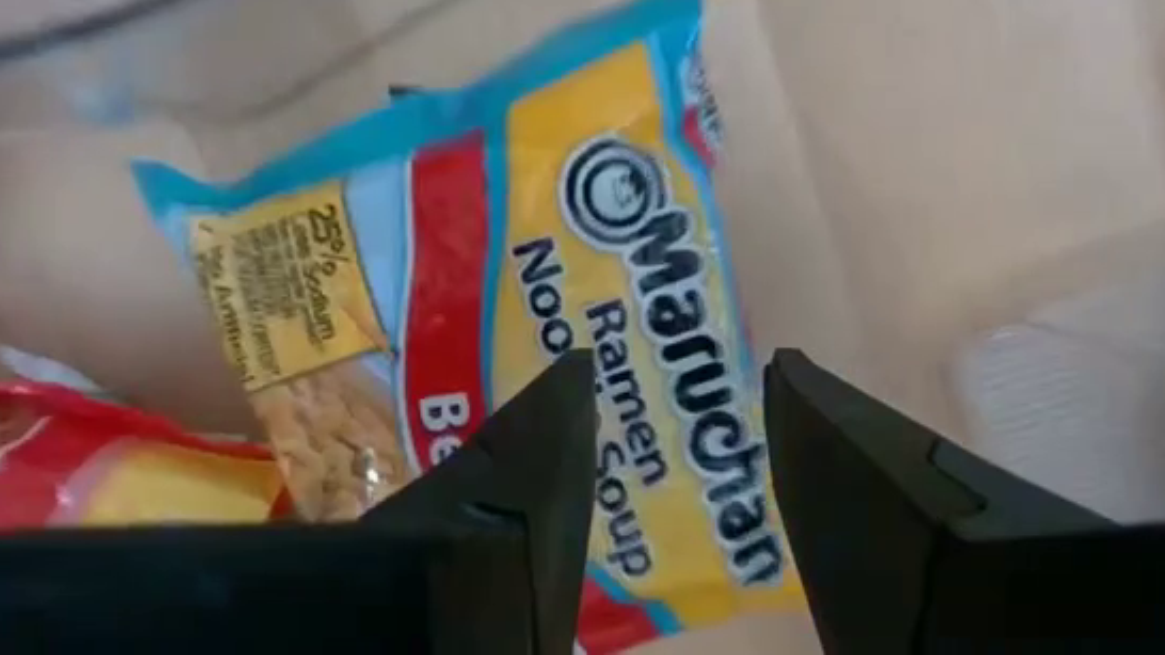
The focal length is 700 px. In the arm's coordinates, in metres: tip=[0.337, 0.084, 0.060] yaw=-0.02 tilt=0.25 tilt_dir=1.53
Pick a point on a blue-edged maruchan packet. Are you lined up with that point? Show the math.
Blue-edged maruchan packet: pixel (587, 314)
Spot straight below the gripper: (680, 352)
Gap right in the image ≈ -0.018 m
Gap up in the image ≈ 0.008 m
Image right, in the arm's axes = (cos(yaw), sin(yaw)) = (cos(-0.02), sin(-0.02)) = (1.000, -0.020)
Image up, in the arm's axes = (-sin(yaw), cos(yaw)) = (0.020, 1.000)
Move = gap right · image right + gap up · image up = -0.018 · (1.000, -0.020) + 0.008 · (0.020, 1.000) = (-0.018, 0.008) m
Target = tip + move = (0.337, 0.084) + (-0.018, 0.008) = (0.319, 0.092) m
Distance to move = √((-0.018)² + 0.008²) = 0.01970 m
Lined up (within 0.02 m)? 0.01970 < 0.02, so yes
